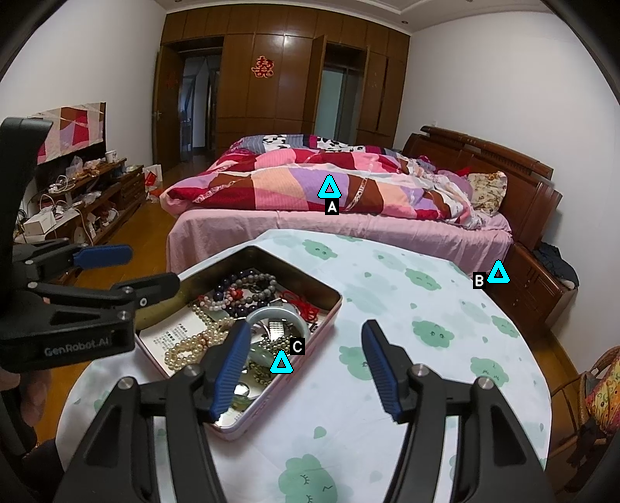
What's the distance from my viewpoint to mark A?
93.6 cm.
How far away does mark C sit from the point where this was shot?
20.9 cm.
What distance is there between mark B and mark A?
126.8 cm.
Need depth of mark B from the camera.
117.8 cm.
